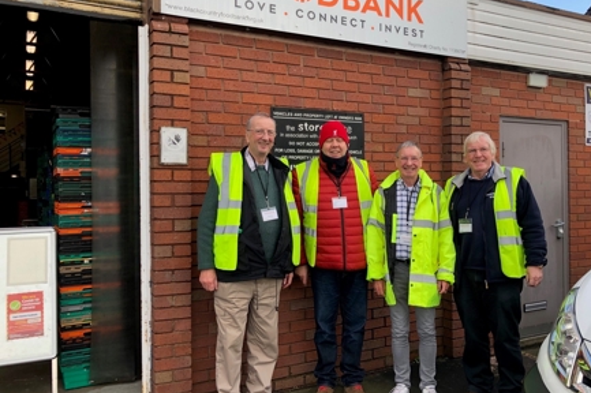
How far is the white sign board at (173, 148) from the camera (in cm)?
350.0
